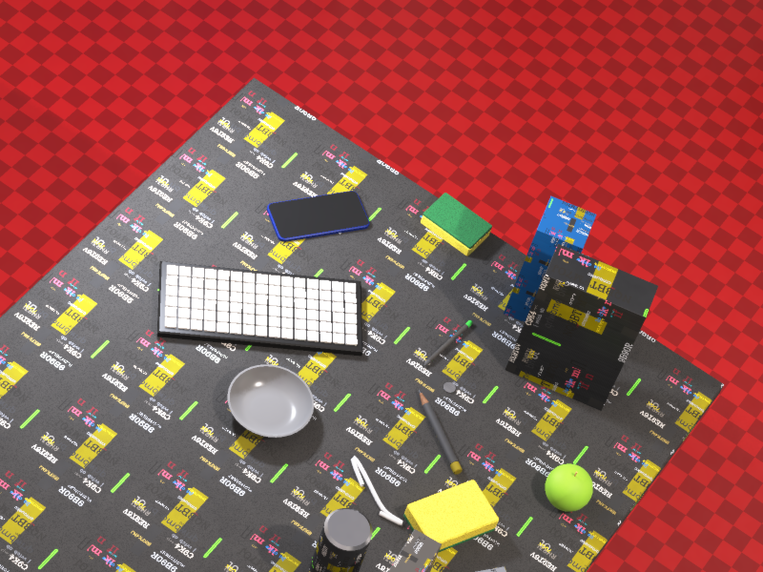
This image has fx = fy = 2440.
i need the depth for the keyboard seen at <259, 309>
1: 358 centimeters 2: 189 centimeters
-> 1
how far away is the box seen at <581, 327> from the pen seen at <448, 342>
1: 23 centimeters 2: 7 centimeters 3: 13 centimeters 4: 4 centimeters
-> 1
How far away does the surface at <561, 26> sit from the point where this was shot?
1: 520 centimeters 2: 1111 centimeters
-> 1
